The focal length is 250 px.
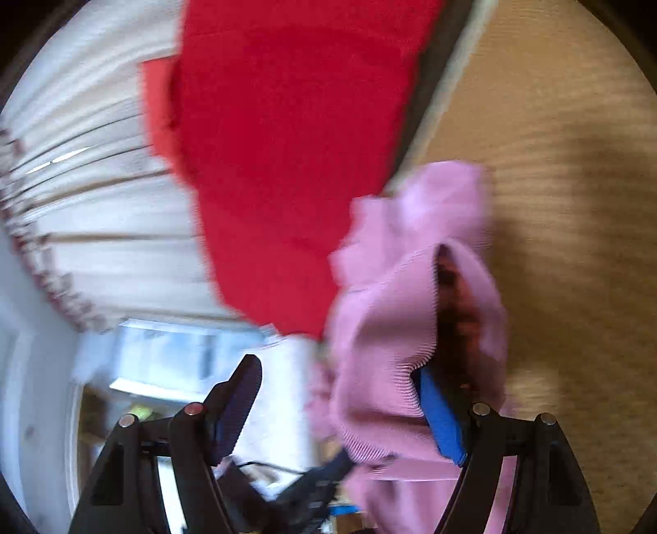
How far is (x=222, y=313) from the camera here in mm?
1547

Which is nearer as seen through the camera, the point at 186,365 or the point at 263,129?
the point at 263,129

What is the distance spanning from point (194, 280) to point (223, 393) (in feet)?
4.64

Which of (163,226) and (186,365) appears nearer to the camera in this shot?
(163,226)

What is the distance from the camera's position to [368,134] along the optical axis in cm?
34.6

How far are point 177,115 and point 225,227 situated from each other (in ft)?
1.24

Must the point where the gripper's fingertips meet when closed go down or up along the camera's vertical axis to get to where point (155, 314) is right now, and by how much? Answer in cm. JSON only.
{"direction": "down", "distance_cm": 15.9}

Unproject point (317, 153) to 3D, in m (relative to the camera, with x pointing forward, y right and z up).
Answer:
(0.413, -0.031, 0.243)

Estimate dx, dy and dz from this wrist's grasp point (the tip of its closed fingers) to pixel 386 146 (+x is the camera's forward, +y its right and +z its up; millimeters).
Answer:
(217, 80, 257)

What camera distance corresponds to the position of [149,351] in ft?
4.82

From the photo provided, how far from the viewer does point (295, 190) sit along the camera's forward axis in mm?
498

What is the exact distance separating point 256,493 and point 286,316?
681mm

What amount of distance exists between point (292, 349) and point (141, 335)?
4.976ft

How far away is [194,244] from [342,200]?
0.94 meters

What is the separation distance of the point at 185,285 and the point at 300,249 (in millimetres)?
1056

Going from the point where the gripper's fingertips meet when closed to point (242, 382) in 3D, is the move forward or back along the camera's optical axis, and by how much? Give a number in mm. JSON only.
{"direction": "back", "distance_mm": 39}

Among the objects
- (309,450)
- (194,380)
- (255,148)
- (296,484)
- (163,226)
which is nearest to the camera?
(296,484)

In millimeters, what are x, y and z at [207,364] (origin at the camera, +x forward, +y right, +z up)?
(1537, -880, -535)

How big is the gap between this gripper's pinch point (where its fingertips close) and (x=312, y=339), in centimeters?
74.7

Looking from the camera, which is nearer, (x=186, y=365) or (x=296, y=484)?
(x=296, y=484)

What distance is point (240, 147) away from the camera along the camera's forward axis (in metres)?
0.48

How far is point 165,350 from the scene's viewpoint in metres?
1.51

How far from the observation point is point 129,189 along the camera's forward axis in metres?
0.79

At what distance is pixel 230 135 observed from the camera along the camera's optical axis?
460 mm

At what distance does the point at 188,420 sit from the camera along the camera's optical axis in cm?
6.5

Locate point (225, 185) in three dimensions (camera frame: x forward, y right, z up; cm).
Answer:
(57.9, -28.6, 26.7)

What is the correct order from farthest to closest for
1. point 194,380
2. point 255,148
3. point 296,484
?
point 194,380 → point 255,148 → point 296,484
